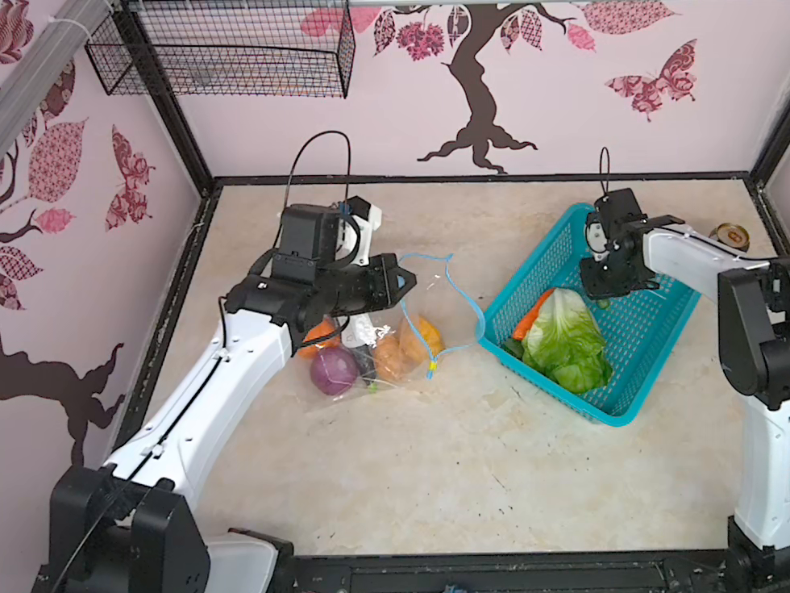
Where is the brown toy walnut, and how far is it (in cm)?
(388, 353), 91.4 cm
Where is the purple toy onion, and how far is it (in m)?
(333, 369), 0.898 m
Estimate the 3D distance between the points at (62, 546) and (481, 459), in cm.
57.1
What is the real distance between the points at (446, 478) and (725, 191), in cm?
79.9
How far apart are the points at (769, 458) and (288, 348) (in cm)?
50.8
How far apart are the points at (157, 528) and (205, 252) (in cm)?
80.0
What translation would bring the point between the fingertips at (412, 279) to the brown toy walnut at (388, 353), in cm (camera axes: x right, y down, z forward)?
-4.4, 12.3, 9.5
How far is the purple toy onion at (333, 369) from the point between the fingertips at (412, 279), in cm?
20.8
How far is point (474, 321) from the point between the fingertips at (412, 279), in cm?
11.9
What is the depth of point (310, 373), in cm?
92.0
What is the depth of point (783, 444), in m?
0.603
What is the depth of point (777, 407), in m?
0.586
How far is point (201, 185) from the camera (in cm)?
124.7
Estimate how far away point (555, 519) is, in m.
0.830
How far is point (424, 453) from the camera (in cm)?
88.2
